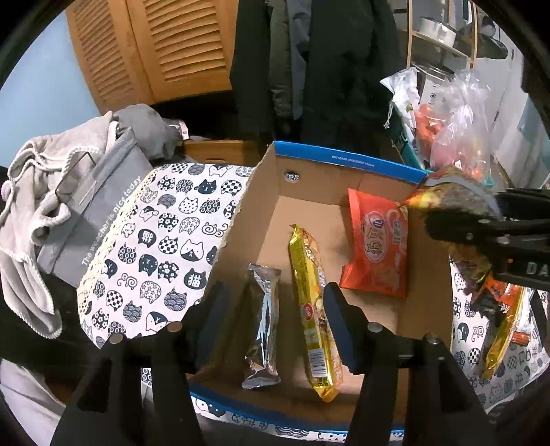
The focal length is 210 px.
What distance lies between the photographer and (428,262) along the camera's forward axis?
0.197m

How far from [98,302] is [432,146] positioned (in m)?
0.772

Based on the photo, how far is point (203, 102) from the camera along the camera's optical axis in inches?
26.08

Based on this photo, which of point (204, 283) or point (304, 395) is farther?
point (204, 283)

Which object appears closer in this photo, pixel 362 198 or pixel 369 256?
pixel 369 256

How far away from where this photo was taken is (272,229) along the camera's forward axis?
0.326 metres

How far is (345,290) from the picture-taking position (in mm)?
265

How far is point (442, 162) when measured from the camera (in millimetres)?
388

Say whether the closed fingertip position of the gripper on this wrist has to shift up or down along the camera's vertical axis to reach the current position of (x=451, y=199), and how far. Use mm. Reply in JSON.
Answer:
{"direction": "up", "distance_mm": 55}

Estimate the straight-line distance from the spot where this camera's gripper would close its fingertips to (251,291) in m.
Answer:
0.132

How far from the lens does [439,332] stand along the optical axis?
0.139 meters

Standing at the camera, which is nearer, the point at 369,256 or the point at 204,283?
the point at 369,256

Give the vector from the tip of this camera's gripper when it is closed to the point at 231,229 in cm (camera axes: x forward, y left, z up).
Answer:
(6.9, 4.0, 3.6)

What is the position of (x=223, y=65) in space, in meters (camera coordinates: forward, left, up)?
(0.466, 0.148, 0.489)

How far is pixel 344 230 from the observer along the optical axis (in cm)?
31.5

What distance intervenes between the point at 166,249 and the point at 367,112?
60.4 cm

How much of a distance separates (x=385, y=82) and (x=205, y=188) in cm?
49.4

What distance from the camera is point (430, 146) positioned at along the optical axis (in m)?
0.405

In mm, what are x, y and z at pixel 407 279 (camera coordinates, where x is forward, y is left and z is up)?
(242, -183, -66)

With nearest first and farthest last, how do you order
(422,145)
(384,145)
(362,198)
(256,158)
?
(362,198) < (422,145) < (384,145) < (256,158)

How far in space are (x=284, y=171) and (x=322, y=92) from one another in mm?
265

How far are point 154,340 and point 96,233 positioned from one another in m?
0.393

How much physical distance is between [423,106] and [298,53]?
1.356 ft

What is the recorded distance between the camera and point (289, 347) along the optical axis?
232 mm

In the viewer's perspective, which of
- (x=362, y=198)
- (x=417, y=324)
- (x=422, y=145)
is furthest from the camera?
(x=422, y=145)

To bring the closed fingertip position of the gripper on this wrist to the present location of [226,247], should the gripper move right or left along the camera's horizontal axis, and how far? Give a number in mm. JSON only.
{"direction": "left", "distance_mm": 44}

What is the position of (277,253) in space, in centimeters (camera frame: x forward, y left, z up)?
(30.4, -0.6, -3.2)
